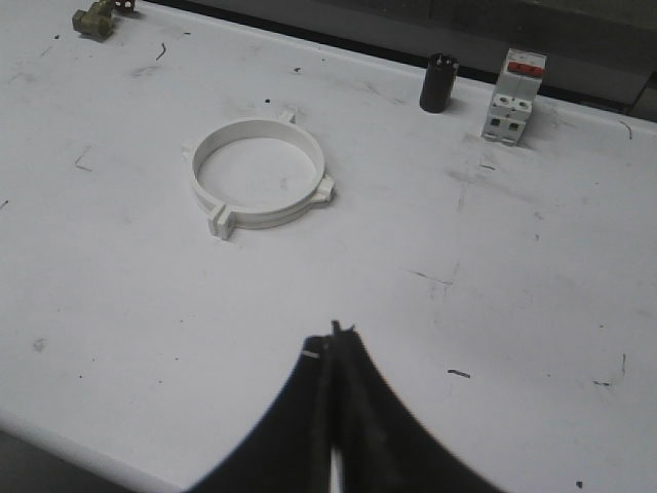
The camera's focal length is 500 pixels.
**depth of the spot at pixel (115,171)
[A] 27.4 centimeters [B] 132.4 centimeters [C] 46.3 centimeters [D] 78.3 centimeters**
C

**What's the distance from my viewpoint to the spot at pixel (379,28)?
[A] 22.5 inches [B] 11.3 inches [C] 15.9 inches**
A

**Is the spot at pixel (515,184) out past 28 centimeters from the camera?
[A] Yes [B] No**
A

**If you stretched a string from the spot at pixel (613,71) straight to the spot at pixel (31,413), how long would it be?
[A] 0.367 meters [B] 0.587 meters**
B

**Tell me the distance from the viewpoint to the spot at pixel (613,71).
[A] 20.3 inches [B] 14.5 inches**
A

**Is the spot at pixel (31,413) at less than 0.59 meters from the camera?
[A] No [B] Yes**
B

